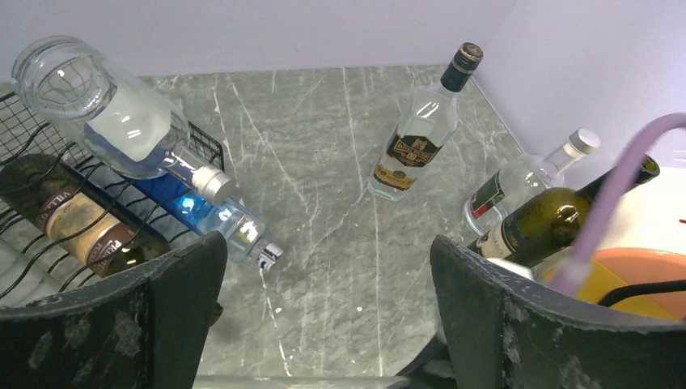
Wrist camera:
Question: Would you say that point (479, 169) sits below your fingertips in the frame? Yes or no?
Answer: No.

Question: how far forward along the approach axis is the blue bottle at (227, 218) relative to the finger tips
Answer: 16.6 centimetres along the approach axis.

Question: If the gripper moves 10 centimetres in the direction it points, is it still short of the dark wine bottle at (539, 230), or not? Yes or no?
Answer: Yes.

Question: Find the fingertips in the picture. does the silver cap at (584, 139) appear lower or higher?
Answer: The silver cap at (584, 139) is higher in the picture.

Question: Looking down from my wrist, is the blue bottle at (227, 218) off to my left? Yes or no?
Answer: Yes.

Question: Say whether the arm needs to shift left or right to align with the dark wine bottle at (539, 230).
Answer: Looks like right.

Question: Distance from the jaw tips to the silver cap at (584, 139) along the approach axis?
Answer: Around 25.2 centimetres forward.

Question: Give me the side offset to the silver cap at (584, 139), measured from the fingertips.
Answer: Estimate: 30.8 centimetres right.

